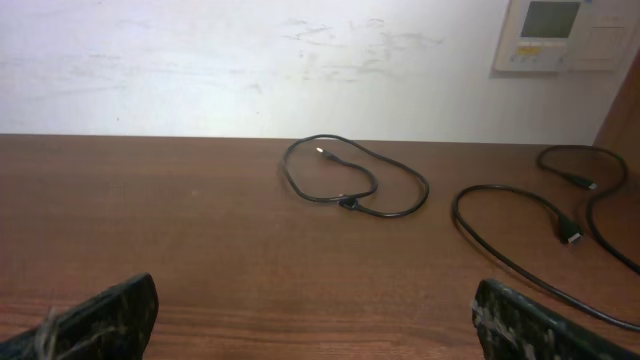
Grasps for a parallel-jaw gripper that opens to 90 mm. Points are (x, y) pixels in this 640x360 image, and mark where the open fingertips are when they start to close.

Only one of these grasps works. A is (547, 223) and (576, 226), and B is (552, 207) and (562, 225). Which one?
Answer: A

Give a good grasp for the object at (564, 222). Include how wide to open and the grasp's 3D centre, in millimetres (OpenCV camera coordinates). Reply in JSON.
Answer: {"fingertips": [[537, 221], [590, 230]], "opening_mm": 58, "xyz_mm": [309, 59, 403]}

